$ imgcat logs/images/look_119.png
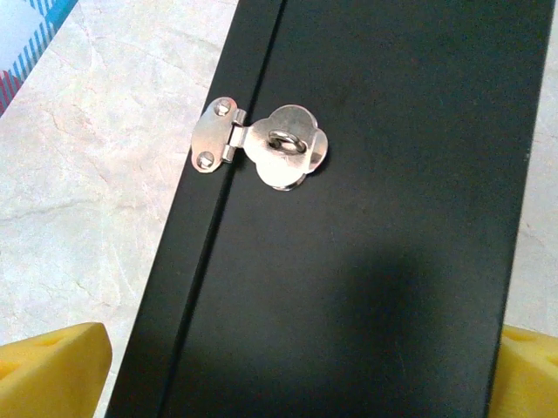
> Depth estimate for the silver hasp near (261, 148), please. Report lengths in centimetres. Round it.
9 centimeters
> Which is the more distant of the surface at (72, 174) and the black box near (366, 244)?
the surface at (72, 174)
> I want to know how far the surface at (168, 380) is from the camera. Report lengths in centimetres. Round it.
9 centimeters
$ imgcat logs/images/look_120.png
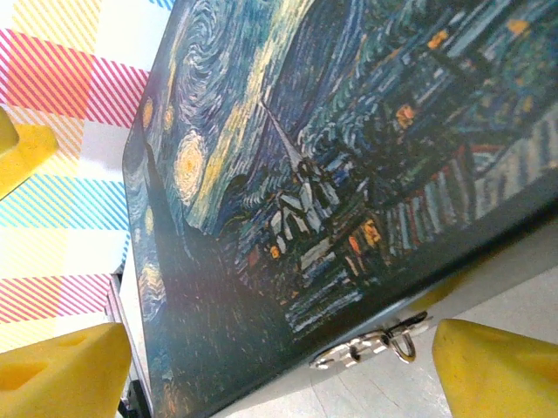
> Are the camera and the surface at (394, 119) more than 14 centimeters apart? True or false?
false
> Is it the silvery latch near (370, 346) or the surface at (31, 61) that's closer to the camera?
the silvery latch near (370, 346)
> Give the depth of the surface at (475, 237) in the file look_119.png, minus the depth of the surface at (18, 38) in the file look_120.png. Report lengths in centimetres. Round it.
-33 centimeters
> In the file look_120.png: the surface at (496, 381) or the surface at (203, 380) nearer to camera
the surface at (496, 381)
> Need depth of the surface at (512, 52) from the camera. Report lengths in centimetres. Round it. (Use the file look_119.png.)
8 centimeters
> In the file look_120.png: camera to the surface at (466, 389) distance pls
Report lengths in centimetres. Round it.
8 centimeters
